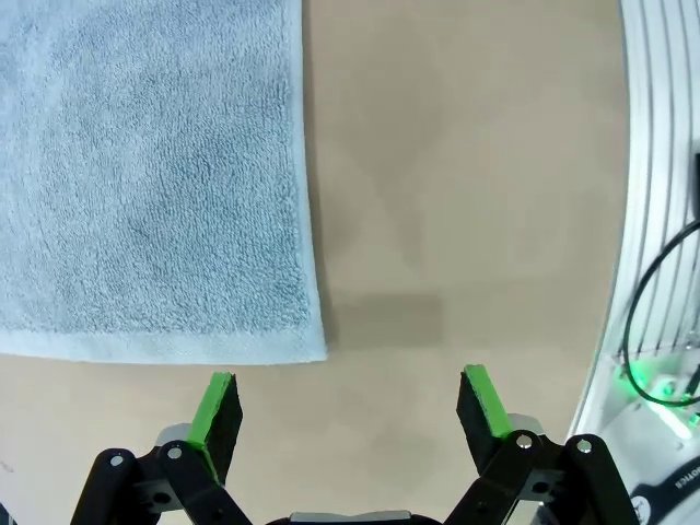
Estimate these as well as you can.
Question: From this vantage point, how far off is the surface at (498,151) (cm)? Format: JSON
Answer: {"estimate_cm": 15.5}

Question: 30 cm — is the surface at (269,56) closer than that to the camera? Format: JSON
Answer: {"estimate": true}

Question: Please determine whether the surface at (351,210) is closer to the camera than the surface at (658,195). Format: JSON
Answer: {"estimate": true}

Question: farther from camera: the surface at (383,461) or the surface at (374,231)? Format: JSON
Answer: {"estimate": "surface at (383,461)"}

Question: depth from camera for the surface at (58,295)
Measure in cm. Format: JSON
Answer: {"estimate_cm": 18.4}

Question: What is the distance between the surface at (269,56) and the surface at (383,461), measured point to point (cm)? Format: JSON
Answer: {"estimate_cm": 21.8}

